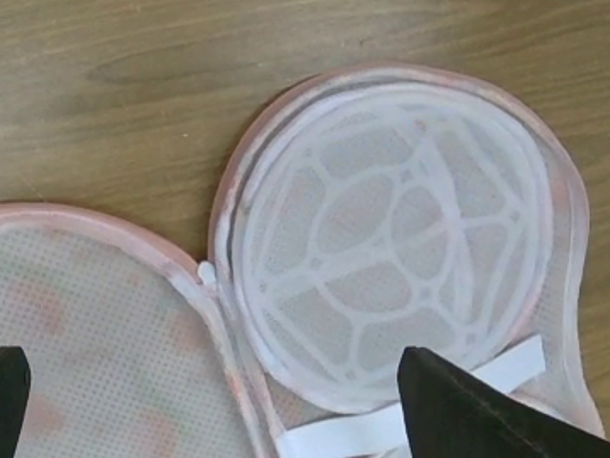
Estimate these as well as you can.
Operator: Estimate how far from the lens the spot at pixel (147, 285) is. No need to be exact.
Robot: Approx. 29 centimetres.
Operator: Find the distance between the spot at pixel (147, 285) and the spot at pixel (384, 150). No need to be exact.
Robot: Approx. 12 centimetres.
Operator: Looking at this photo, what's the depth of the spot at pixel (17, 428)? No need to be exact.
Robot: Approx. 14 centimetres.
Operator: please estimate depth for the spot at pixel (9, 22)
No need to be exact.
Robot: Approx. 26 centimetres.
